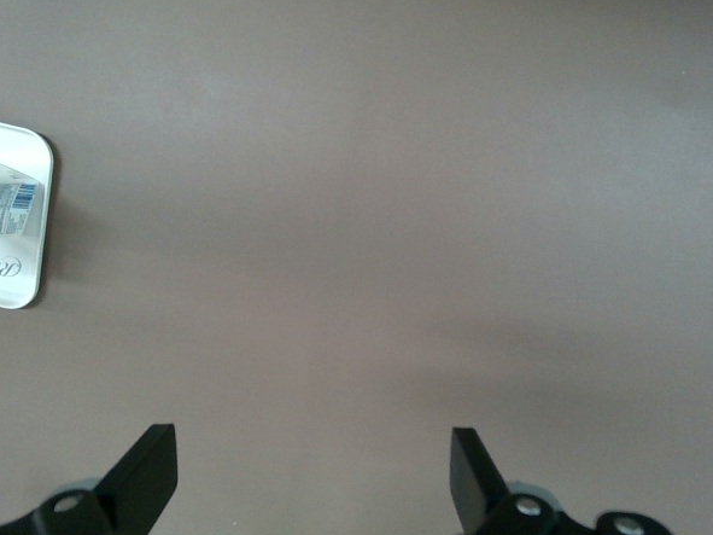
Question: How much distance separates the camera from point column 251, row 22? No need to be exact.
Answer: 0.52 meters

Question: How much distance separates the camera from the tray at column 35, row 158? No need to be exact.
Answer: 0.54 meters

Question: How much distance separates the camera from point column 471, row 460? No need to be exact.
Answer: 0.12 meters

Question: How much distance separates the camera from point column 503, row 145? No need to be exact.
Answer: 0.54 meters

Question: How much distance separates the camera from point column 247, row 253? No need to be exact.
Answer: 0.56 meters

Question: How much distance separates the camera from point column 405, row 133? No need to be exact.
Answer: 0.54 meters

